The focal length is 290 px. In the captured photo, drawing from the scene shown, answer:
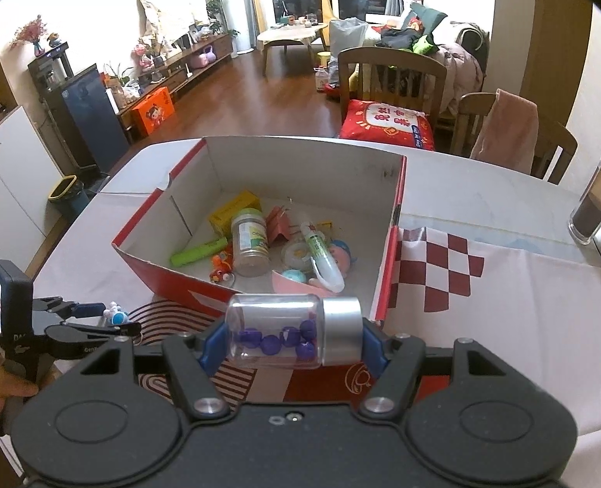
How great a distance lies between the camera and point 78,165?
1782 millimetres

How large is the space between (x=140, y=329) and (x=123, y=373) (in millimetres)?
294

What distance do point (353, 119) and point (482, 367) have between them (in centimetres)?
106.4

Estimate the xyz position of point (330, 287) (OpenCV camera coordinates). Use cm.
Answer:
(2.9, 4.3, 28.0)

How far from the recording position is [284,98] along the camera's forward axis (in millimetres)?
2462

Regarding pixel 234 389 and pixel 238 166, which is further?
pixel 238 166

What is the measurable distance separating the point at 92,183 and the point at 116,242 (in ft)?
7.44

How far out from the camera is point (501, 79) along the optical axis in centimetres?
134.0

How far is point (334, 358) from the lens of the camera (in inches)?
4.47

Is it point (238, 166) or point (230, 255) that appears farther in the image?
point (238, 166)

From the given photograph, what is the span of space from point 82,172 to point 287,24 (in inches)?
126.61

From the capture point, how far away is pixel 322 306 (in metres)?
0.12

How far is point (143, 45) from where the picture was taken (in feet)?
7.33

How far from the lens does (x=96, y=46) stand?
1.72 metres

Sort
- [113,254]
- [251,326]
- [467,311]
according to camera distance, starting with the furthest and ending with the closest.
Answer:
[113,254] → [467,311] → [251,326]

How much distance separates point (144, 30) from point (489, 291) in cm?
369.5

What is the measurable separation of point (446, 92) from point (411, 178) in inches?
56.94

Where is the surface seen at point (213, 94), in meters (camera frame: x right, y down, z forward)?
(-0.947, -1.659, 2.774)

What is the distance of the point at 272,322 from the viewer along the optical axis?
4.62 inches

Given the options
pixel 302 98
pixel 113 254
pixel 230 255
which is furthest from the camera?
pixel 302 98

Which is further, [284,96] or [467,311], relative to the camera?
[284,96]

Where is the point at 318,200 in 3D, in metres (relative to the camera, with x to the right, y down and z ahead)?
(0.025, -0.062, 0.407)

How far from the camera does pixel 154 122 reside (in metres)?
2.35
